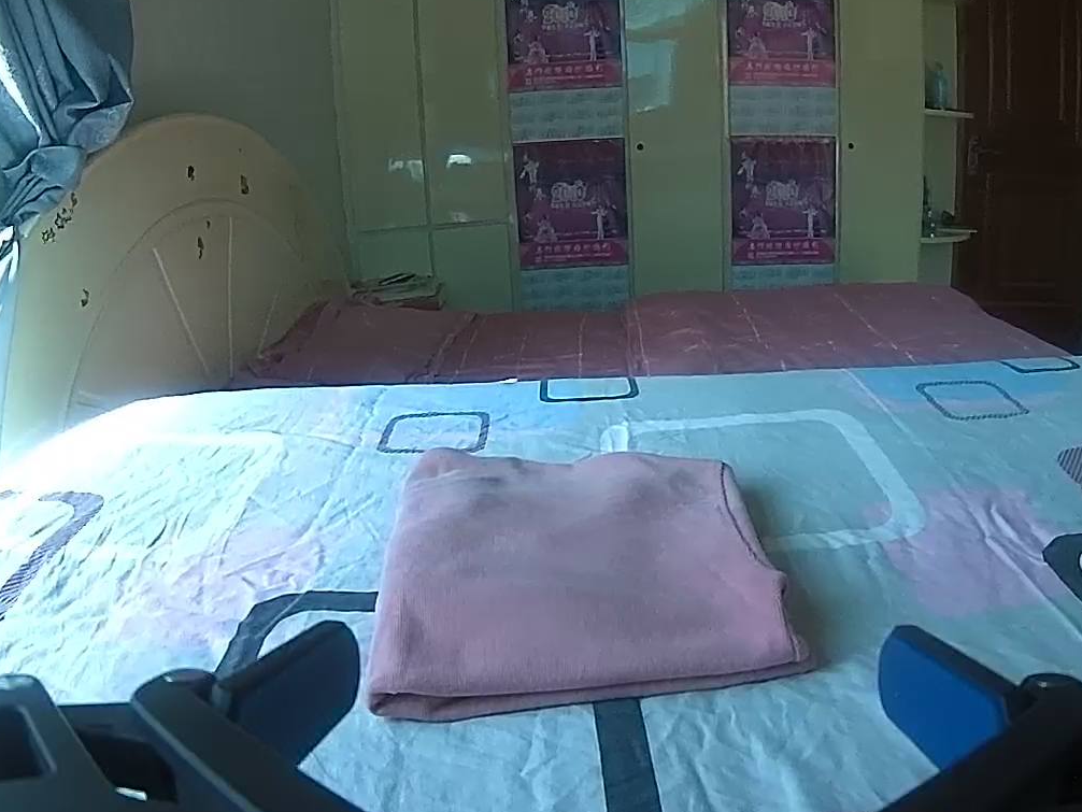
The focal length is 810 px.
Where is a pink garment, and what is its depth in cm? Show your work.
Pixel: (579, 582)
Opposite edges: (381, 586), (785, 586)
Span in the image = 785 - 381 = 404 px
Actual span ≈ 23.7 cm
Depth = focal length * actual span / span in the image = 810 * 23.7 / 404 = 47.5 cm
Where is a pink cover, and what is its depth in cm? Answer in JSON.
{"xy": [697, 335], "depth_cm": 184.2}
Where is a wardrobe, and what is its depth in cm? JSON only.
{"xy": [632, 33], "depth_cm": 246.2}
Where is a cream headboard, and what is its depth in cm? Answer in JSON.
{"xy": [170, 259], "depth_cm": 136.9}
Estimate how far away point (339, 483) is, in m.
0.671
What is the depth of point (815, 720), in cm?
39.1
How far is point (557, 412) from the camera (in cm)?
81.4
